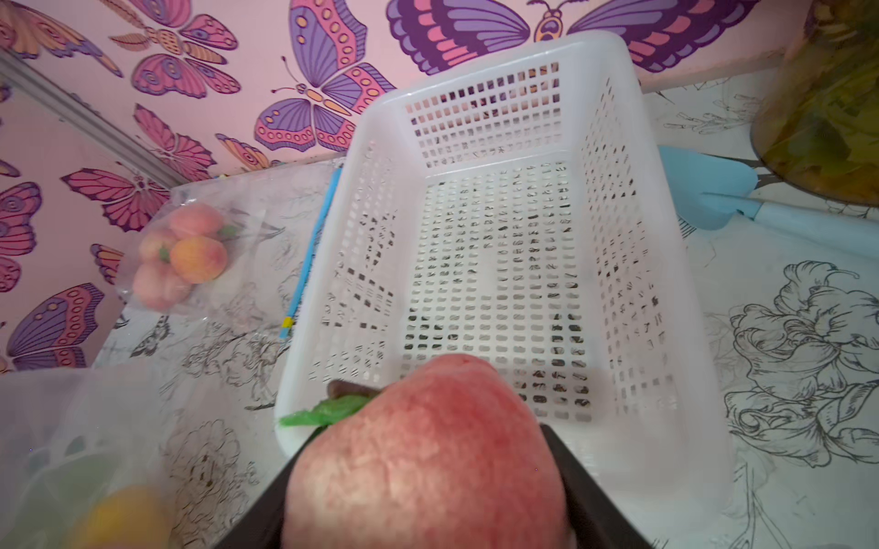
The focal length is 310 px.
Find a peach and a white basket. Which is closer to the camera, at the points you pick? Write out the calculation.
Peach: pixel (427, 456), depth ≈ 5.3 cm
White basket: pixel (475, 119), depth ≈ 35.2 cm
Comparison: 5.3 < 35.2
Closer to the camera: peach
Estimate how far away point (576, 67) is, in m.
0.292
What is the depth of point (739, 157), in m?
0.290
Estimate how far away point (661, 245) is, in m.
0.183
